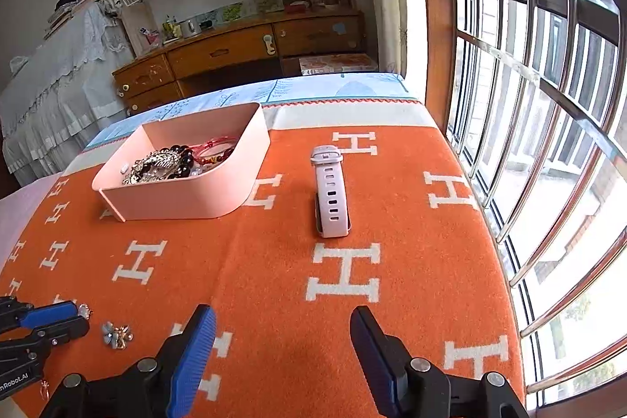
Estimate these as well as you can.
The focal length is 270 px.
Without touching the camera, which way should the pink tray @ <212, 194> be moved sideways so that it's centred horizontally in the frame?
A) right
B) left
A)
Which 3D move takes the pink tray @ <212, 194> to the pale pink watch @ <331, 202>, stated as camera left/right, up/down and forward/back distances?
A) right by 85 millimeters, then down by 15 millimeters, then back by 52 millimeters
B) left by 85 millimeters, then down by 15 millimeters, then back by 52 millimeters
A)
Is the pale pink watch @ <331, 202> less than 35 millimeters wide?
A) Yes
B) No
A)
